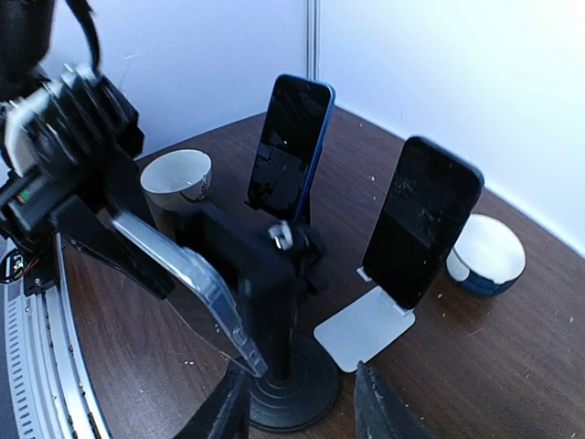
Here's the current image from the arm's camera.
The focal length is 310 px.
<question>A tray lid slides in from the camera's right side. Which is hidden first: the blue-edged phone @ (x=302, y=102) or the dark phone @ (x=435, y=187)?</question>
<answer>The dark phone.</answer>
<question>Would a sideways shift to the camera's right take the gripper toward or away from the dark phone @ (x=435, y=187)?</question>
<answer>Toward.</answer>
